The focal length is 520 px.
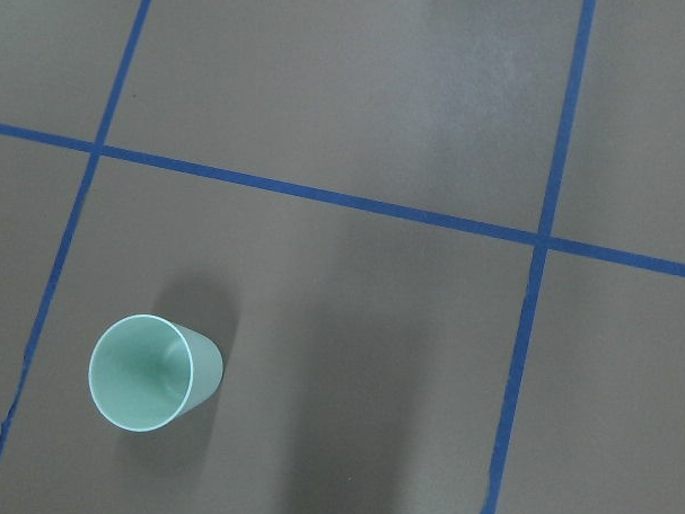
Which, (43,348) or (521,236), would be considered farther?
(43,348)

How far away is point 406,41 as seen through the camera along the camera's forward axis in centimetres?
46.0

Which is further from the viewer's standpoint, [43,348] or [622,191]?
[43,348]

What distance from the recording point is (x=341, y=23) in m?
0.47

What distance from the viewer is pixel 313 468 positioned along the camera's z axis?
409 millimetres

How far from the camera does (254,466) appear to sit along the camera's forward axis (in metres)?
0.41

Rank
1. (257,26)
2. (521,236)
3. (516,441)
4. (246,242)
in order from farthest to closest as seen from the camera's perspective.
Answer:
1. (257,26)
2. (246,242)
3. (521,236)
4. (516,441)

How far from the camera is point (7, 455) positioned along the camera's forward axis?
0.45 meters

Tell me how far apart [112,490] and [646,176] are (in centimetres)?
50.1

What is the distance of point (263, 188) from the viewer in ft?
1.50

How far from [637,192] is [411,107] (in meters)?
0.19

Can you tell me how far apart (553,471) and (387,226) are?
224 millimetres

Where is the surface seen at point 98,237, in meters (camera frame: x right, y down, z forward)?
(-0.221, -0.018, 0.470)

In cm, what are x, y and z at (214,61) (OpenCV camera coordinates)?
(-11.9, -18.3, 48.4)

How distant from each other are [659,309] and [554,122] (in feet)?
0.55

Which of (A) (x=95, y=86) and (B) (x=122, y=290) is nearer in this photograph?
(B) (x=122, y=290)

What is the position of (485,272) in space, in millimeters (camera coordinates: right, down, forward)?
(114, 12, 417)

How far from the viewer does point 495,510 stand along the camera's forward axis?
0.39 metres

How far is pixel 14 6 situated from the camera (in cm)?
52.7

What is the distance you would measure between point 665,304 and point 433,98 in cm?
24.5

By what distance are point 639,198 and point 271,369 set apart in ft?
1.06

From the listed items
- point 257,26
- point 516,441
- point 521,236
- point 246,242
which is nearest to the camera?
point 516,441

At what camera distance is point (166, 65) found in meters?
0.49
